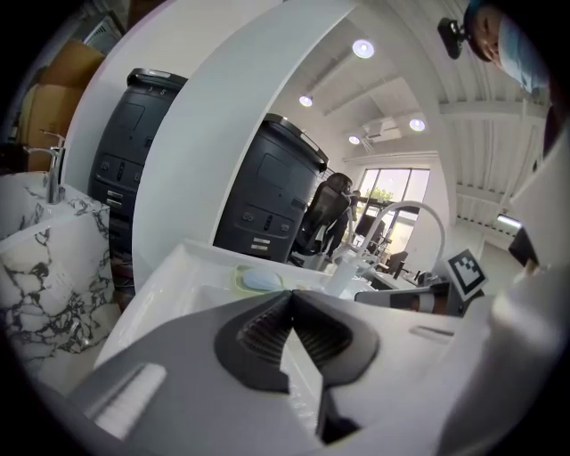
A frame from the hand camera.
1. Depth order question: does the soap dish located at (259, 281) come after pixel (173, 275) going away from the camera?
yep
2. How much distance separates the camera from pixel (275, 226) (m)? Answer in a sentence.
From the viewpoint of this photo, pixel (275, 226) is 0.724 m away.
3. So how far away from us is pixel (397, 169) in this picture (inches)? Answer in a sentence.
Relative to the camera, pixel (397, 169) sits at a depth of 182.7 in.
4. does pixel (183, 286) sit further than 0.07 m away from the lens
yep
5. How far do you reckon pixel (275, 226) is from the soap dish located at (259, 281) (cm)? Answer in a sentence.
In the real scene, pixel (275, 226) and the soap dish located at (259, 281) are separated by 47.5 cm, point to point.
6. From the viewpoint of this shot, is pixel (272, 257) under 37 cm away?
nope
